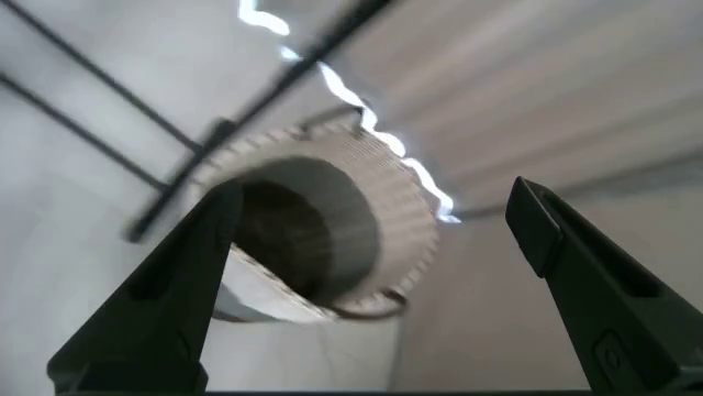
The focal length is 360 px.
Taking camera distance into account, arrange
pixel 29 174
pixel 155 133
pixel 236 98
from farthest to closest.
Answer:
pixel 236 98 > pixel 155 133 > pixel 29 174

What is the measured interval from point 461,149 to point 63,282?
1335 mm

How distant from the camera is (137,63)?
0.874 m

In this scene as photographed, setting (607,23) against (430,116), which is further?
(430,116)

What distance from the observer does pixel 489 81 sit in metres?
1.200

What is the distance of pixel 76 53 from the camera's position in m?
0.782

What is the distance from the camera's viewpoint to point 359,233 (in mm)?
882

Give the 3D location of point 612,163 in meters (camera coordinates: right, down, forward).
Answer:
(0.929, -0.127, 1.244)

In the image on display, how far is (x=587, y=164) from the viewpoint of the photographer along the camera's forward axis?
51.05 inches

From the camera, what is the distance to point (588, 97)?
1134mm

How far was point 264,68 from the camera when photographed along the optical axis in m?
1.161

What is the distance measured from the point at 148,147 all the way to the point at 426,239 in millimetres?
680

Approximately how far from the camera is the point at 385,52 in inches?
49.01

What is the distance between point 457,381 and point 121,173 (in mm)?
1026

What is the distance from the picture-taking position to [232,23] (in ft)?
3.679

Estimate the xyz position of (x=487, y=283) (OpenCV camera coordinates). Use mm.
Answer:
(445, 270, 1146)

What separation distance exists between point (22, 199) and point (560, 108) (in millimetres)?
1466

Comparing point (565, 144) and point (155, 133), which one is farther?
point (565, 144)

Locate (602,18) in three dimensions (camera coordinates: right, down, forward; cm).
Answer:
(69.1, -49.4, 96.0)

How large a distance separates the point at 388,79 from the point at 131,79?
2.748 feet

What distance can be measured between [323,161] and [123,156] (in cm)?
45.4

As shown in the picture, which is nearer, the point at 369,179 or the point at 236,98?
the point at 369,179

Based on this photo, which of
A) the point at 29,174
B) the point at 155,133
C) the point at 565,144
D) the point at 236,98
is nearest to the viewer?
the point at 29,174
